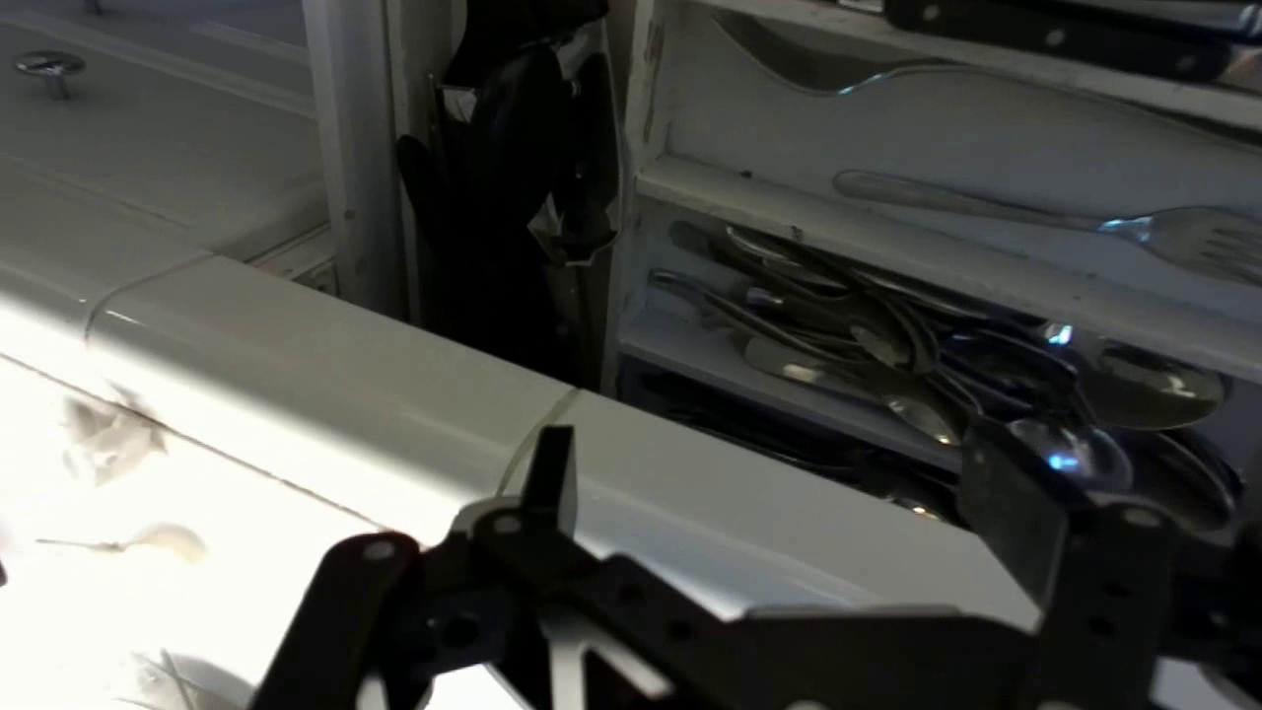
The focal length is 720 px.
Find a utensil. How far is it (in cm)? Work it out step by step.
Pixel: (1146, 390)
Endpoints: (1112, 425), (1136, 348)
Apparent span = √((1136 - 1112)² + (425 - 348)²) = 81 px
True span ≈ 3.2 cm
Depth = focal length × true span / apparent span = 720 × 3.2 / 81 = 28.4 cm
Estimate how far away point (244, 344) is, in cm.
24.1
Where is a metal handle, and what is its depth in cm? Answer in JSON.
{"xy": [50, 65], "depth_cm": 39.4}
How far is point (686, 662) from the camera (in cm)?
7.9
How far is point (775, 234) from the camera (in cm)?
29.0
